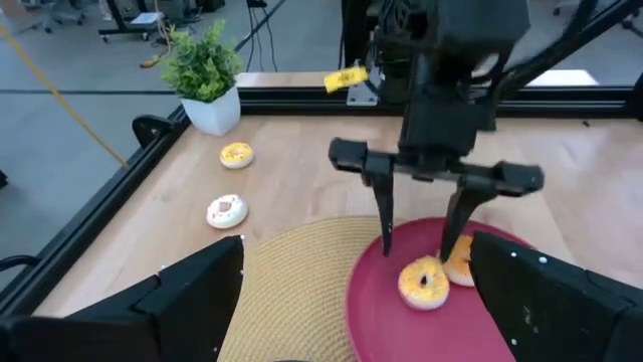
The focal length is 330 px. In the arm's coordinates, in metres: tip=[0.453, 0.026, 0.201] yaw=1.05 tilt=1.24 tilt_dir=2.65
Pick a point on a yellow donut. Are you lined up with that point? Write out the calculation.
Yellow donut: at (423, 282)
Going straight down, the gripper lands: below the image
Error right in the image ≈ 0.068 m
Error up in the image ≈ 0.100 m
Image right, in the arm's axes = (cos(yaw), sin(yaw)) = (cos(1.05), sin(1.05)) = (0.498, 0.867)
Image up, in the arm's axes = (-sin(yaw), cos(yaw)) = (-0.867, 0.498)
Move = error right × image right + error up × image up = 0.068 × (0.498, 0.867) + 0.100 × (-0.867, 0.498) = (-0.053, 0.109) m
Goal = tip + move = (0.453, 0.026) + (-0.053, 0.109) = (0.400, 0.135) m
Distance to move = √((-0.053)² + 0.109²) = 0.121 m
Lined up (within 0.02 m)? 0.121 ≥ 0.02, so no
